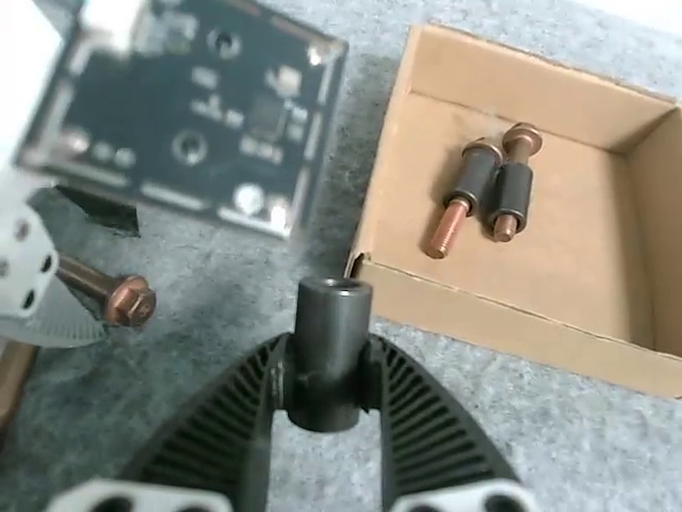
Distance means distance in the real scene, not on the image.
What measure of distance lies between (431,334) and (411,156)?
99mm

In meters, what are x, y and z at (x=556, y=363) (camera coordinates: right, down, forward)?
(0.082, 0.043, 0.195)

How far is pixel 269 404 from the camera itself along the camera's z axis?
10.5 cm

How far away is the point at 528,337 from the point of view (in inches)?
7.16

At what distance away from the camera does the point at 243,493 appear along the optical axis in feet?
0.257

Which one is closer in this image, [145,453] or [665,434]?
[145,453]

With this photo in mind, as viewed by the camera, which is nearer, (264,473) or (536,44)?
(264,473)

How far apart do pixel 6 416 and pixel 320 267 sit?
0.116m

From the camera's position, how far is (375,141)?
250 mm

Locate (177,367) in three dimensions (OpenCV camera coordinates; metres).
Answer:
(-0.061, 0.039, 0.169)

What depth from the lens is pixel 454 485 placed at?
79 mm

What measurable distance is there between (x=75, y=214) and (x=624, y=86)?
0.271m

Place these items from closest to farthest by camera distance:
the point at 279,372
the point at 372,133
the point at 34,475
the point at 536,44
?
1. the point at 279,372
2. the point at 34,475
3. the point at 372,133
4. the point at 536,44

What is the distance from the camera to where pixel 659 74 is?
346 mm

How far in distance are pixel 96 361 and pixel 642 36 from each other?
0.426 metres

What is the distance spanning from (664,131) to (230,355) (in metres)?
0.250

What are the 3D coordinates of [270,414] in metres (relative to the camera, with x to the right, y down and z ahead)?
(-0.018, 0.034, 0.103)

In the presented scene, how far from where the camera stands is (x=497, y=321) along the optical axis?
0.176 metres

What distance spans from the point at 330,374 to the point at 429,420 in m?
0.031

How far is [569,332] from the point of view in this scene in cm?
17.1

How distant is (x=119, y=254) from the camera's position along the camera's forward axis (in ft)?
0.612

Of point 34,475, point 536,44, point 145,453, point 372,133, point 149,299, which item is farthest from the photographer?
point 536,44

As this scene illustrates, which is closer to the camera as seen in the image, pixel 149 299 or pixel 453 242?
pixel 149 299
